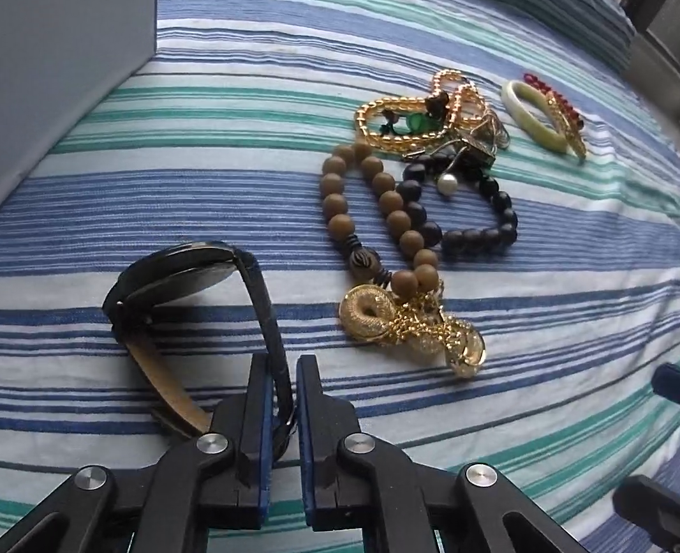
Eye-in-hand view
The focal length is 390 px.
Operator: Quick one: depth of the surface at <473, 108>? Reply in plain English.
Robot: Seen from the camera, the surface at <473, 108> lies at a depth of 24.8 cm.
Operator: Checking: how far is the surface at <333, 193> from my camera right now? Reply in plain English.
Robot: From the viewpoint of this photo, the surface at <333, 193> is 17.2 cm away.
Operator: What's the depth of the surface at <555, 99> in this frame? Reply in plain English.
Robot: In camera coordinates, the surface at <555, 99> has a depth of 31.2 cm.
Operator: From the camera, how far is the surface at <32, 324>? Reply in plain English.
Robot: In camera coordinates, the surface at <32, 324> has a depth of 10.9 cm.
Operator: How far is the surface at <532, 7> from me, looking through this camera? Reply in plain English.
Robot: The depth of the surface at <532, 7> is 48.7 cm.
